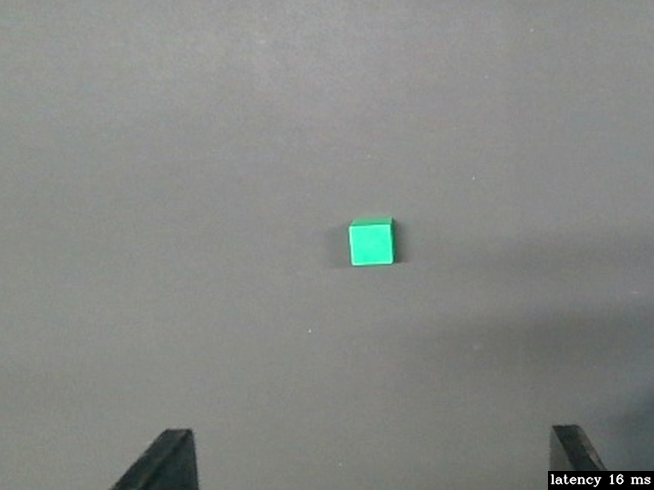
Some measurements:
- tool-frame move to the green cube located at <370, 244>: Left 28 mm, up 25 mm and forward 371 mm
